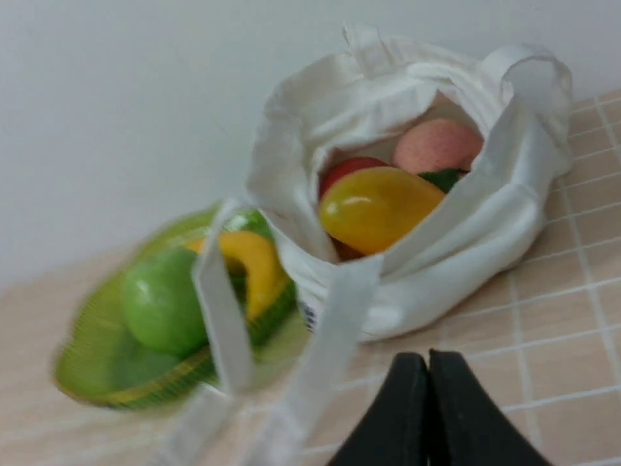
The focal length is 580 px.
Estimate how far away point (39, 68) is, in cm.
58.5
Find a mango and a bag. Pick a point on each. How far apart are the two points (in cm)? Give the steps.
Mango: at (376, 207), depth ≈ 38.4 cm
Bag: at (480, 226), depth ≈ 35.8 cm
Offset across the image ≈ 6.6 cm
Depth offset = 38.4 − 35.8 = 2.6 cm
Distance = √(offset across the image² + depth offset²) = √(6.6² + 2.6²) = 7.1 cm
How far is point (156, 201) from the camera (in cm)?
68.3
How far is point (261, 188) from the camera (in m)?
0.43
